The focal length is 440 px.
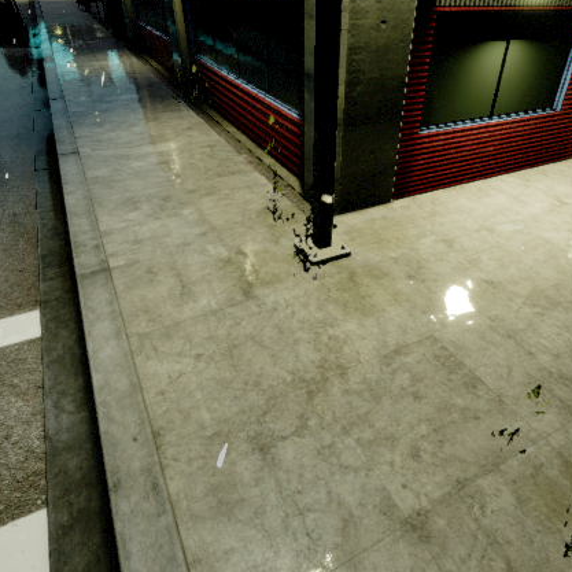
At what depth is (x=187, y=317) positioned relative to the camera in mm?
4348

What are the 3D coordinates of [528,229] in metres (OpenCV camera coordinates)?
(3.27, -0.76, 5.56)

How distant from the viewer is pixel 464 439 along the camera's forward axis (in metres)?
3.16

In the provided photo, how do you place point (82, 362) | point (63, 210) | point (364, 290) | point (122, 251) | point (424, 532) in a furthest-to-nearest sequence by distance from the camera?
point (63, 210)
point (122, 251)
point (364, 290)
point (82, 362)
point (424, 532)

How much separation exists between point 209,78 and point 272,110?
375cm

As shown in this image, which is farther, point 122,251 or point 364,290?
point 122,251

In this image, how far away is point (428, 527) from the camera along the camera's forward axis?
2699 millimetres

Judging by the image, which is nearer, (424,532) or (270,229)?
(424,532)

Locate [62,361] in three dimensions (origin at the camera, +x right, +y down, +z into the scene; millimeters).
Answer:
(-1993, 670, 4221)

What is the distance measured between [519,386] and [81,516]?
3354 millimetres

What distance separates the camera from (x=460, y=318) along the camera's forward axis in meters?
4.20

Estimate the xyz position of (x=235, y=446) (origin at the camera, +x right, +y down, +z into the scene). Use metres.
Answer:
(-0.34, 1.13, 3.22)

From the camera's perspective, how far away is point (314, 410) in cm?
342

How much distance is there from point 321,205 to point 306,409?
2.29 meters

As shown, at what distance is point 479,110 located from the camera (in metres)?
6.45

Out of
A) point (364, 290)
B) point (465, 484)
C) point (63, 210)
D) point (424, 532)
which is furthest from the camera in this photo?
point (63, 210)

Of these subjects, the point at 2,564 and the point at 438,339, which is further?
the point at 438,339

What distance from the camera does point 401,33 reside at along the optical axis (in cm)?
488

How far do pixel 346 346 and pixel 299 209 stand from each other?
303 centimetres

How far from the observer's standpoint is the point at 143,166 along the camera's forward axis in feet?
24.5

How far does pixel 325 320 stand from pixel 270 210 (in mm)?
2038

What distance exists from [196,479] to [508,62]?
6.85 m

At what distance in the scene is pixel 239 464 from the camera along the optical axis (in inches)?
122
